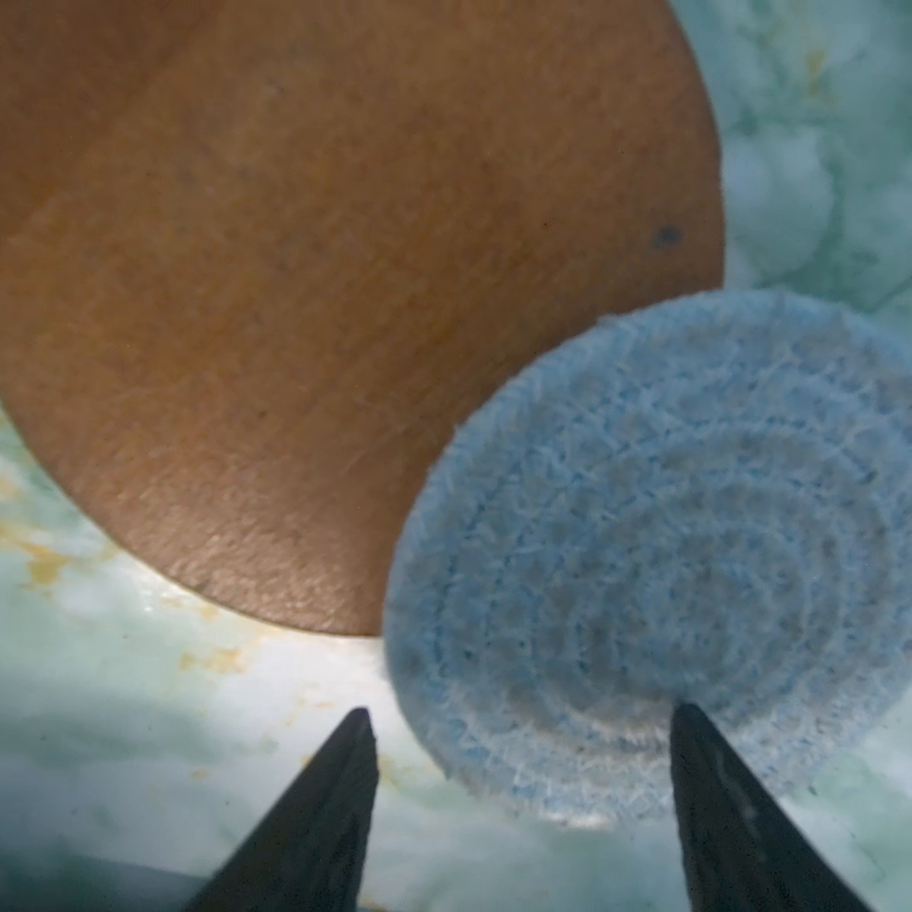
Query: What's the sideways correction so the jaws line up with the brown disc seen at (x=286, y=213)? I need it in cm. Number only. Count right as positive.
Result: -3.3
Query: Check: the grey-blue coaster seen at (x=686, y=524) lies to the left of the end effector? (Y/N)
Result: N
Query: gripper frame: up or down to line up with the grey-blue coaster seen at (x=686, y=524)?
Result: up
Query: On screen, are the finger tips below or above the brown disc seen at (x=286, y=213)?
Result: below
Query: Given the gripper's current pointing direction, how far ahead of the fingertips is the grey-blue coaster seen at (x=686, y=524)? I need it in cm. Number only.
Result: 0.7
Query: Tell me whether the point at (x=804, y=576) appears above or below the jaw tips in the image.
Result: above
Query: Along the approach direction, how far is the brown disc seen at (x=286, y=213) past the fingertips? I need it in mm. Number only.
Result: 16
